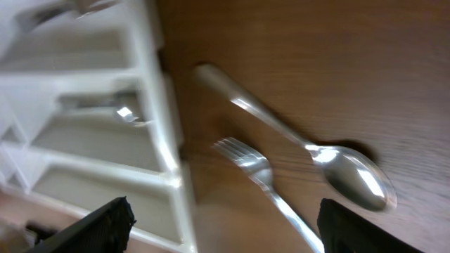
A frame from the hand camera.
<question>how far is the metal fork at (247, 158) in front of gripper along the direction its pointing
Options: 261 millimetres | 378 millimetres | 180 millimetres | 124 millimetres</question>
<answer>124 millimetres</answer>
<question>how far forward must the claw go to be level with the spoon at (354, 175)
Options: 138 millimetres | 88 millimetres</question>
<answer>88 millimetres</answer>
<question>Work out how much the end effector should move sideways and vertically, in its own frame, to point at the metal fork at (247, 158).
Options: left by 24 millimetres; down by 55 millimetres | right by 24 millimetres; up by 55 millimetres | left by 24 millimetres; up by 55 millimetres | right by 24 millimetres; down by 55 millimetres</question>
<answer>right by 24 millimetres; down by 55 millimetres</answer>
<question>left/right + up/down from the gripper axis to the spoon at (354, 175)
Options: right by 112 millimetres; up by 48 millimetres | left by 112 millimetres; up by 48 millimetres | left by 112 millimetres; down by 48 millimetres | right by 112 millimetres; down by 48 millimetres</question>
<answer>right by 112 millimetres; down by 48 millimetres</answer>
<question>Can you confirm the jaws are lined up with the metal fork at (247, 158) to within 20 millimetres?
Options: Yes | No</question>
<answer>No</answer>
